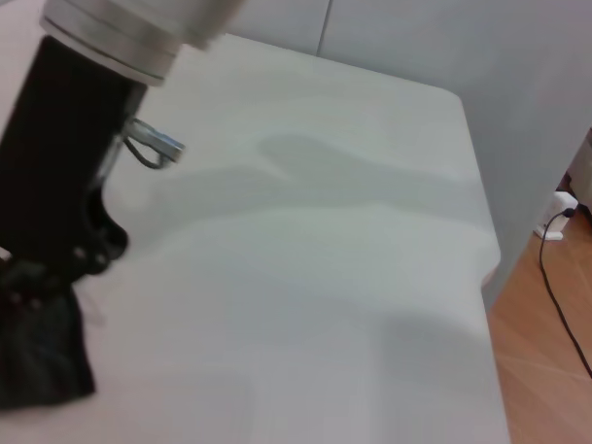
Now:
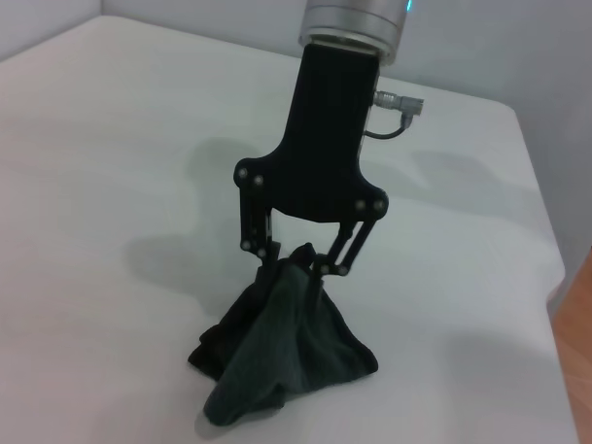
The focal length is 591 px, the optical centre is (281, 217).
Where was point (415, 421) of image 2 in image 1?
[348, 403]
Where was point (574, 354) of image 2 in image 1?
[516, 336]
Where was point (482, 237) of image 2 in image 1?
[422, 222]
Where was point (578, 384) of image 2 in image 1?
[519, 365]
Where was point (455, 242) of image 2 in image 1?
[395, 227]
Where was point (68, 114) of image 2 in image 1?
[1, 91]
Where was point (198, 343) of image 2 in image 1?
hidden
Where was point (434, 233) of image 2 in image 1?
[375, 218]
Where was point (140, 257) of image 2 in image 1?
hidden
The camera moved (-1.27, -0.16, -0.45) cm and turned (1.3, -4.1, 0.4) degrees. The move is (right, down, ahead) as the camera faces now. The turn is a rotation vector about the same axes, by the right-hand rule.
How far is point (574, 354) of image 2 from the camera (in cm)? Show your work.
Match in image 1: (516, 336)
Lens distortion: small
Corrected for the turn = (516, 336) rotated by (-1.3, 4.1, -0.4) degrees = (569, 352)
Disparity in x = 569 − 574 = -5 px, too small to triangulate
Depth ≈ 147.7 cm
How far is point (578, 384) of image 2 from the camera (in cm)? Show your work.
Match in image 1: (519, 365)
Lens distortion: small
Corrected for the turn = (519, 365) rotated by (-1.3, 4.1, -0.4) degrees = (572, 383)
Disparity in x = 572 − 578 = -6 px, too small to triangulate
Depth ≈ 139.4 cm
